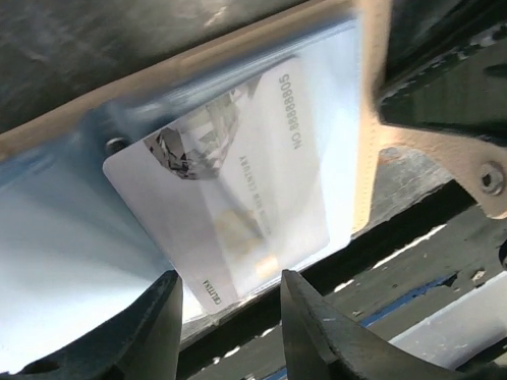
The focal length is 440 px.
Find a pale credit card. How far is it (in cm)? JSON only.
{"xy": [216, 180], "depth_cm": 12.6}
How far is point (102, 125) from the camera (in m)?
0.106
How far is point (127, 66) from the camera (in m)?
0.100
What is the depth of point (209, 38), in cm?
10.3
